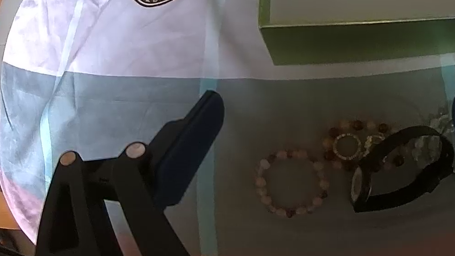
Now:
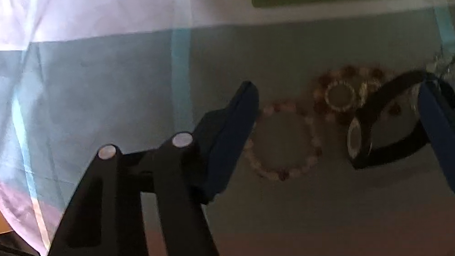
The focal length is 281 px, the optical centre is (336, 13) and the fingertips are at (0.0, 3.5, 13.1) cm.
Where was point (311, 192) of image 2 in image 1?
[315, 229]
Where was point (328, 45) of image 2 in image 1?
[339, 101]
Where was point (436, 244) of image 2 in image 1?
out of view
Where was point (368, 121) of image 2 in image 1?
[369, 169]
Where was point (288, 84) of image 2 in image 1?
[301, 134]
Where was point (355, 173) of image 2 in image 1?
[356, 215]
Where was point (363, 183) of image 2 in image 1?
[364, 224]
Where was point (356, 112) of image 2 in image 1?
[360, 161]
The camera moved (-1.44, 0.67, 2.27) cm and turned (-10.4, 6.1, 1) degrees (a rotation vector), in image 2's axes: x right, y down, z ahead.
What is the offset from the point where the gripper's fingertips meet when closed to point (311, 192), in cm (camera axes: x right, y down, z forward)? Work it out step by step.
In image 1: (315, 229)
Lens distortion: too large to triangulate
Depth by eye ≈ 16.3 cm
Right of the camera ≈ -1.7 cm
Down from the camera ≈ 12.3 cm
From the fingertips = (right, down, depth) − fingertips = (-1.7, 12.3, 16.3) − (0.0, 3.5, 13.1) = (-1.7, 8.8, 3.2) cm
Between the fingers? no
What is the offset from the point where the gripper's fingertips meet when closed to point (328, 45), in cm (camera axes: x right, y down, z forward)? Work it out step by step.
In image 1: (339, 101)
Lens distortion: small
Without the rotation = (339, 101) rotated by (10.4, -6.1, -1) degrees = (310, 48)
Parallax in x = 310 − 328 = -18 px
Pixels from centre = 310 − 336 = -26 px
Depth = (focal length × move right − pixels from centre × move ahead) ÷ parallax = (281 × (-1.44) − (-26) × 2.27) ÷ (-18) = (-404.64 − (-59.02)) ÷ (-18) = -345.62 ÷ (-18) = 19.2 cm
Right of the camera = (x − centre x) × depth ÷ focal length = (328 − 336) × 19.2 ÷ 281 = -0.5 cm
Down from the camera = (y − centre y) × depth ÷ focal length = (45 − 13) × 19.2 ÷ 281 = 2.2 cm
From the fingertips = (right, down, depth) − fingertips = (-0.5, 2.2, 19.2) − (0.0, 3.5, 13.1) = (-0.5, -1.3, 6.1) cm
Between the fingers? no
